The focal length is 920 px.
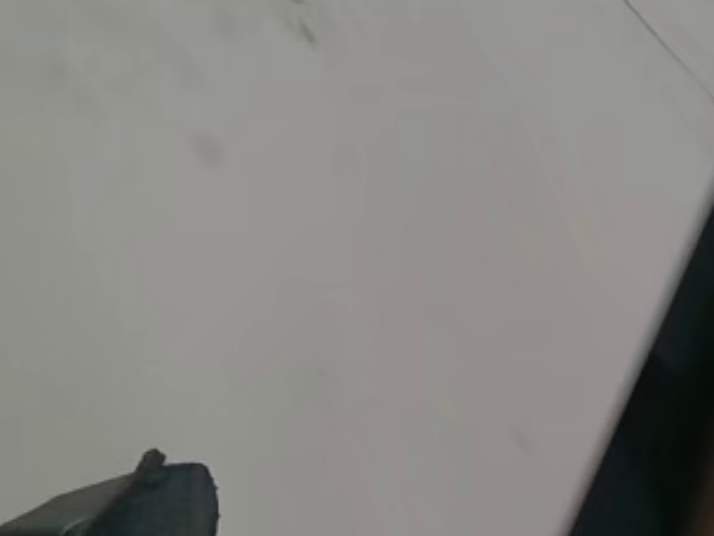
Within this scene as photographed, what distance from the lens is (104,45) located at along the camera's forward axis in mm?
222

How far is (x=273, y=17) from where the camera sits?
0.821ft

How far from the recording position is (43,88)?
0.689 ft

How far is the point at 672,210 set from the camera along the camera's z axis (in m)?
0.310

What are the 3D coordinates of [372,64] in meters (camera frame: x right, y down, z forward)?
(0.005, -0.055, 0.261)

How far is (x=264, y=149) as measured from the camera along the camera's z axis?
232mm

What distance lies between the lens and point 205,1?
0.242 m

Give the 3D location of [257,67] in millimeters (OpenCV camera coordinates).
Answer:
(-24, -49, 241)

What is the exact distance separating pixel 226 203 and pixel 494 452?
89 millimetres

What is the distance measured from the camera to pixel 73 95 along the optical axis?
21.3cm

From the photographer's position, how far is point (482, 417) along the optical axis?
0.232 meters

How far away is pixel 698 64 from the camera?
0.353 metres

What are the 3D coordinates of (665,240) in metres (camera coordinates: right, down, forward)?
(0.103, -0.010, 0.302)
